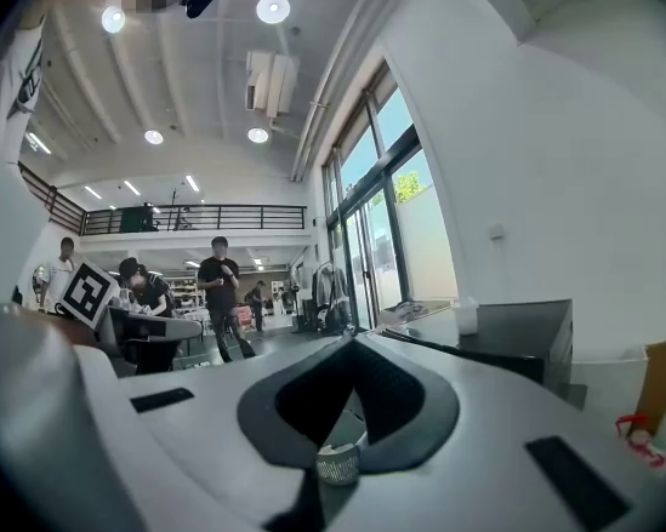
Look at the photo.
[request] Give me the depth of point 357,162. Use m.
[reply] 3.160 metres.
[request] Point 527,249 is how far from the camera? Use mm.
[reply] 697 millimetres.
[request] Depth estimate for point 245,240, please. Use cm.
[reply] 541.9 centimetres.
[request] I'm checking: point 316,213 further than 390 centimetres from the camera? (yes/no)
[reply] Yes.
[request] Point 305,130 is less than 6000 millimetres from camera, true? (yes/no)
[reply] Yes.
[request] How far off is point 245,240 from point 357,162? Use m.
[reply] 4.058 metres.
